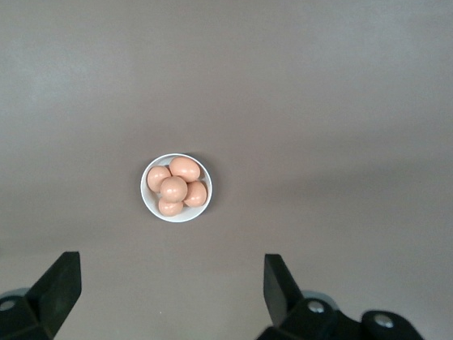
<question>Which object would measure longer with a ruler, the round white bowl at 151,198 or the egg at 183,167?
[1] the egg
[2] the round white bowl</question>
<answer>[2]</answer>
<question>To get the round white bowl at 151,198 to the horizontal middle of the wrist-camera image, which way does it need to be moved sideways?
[1] left
[2] right</question>
<answer>[2]</answer>
<question>If the round white bowl at 151,198 had to go to where the egg at 183,167 is, what would the move be in the camera's left/right, up/down and forward/back directions?
[1] 5.6 cm right, 5.4 cm up and 2.2 cm back
[2] 5.6 cm left, 5.4 cm down and 2.2 cm back
[3] 5.6 cm left, 5.4 cm up and 2.2 cm back
[4] 5.6 cm right, 5.4 cm down and 2.2 cm back</question>
<answer>[1]</answer>
